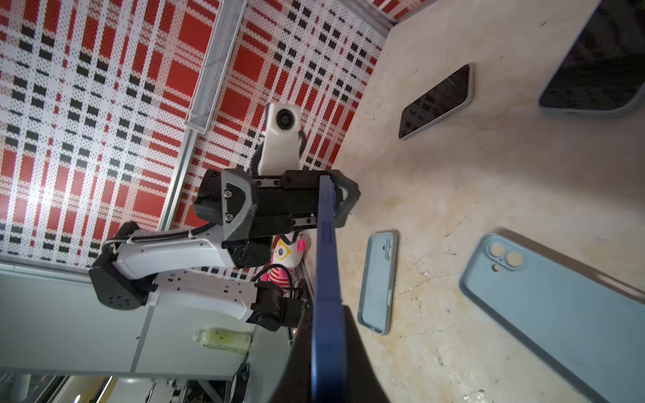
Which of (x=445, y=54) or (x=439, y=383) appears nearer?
(x=439, y=383)

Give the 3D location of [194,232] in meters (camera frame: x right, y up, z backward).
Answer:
(-0.221, -0.056, -0.375)

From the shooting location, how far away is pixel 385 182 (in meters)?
0.46

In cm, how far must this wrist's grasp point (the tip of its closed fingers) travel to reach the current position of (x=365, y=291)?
34.4

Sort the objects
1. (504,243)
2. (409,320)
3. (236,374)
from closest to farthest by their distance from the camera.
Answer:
1. (504,243)
2. (409,320)
3. (236,374)

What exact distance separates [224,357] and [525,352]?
108.7cm

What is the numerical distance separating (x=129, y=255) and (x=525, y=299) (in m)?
0.52

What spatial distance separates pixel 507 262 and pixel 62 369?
4.452 feet

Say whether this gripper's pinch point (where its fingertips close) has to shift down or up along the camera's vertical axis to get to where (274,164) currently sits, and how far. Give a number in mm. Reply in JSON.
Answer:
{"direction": "up", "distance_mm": 87}

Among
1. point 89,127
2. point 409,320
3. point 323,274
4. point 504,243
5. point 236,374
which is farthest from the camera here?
point 236,374

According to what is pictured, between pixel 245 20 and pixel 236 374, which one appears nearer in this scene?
pixel 245 20

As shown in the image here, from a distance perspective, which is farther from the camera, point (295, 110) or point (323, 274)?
point (295, 110)

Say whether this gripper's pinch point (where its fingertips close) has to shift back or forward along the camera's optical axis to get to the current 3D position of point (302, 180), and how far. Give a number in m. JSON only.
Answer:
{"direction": "forward", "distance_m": 0.170}

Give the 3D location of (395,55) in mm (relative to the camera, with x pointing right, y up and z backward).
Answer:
(179, 345, -589)

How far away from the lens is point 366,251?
43.6 centimetres

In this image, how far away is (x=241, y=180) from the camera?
190 mm

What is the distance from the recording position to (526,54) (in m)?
0.28

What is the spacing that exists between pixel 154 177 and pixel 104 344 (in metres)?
0.64

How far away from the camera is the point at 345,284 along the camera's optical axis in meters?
0.47

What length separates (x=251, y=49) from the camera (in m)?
0.65

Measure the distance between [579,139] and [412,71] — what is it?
14.05 inches

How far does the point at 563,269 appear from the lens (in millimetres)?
194

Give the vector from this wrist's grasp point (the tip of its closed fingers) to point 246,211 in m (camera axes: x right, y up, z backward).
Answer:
(-0.064, 0.040, -0.088)

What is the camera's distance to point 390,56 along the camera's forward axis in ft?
2.02

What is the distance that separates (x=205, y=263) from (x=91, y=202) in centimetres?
56.1

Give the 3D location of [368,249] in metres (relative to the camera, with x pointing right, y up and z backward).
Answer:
(0.079, -0.094, -0.436)

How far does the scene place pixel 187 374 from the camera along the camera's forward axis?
36.80 inches
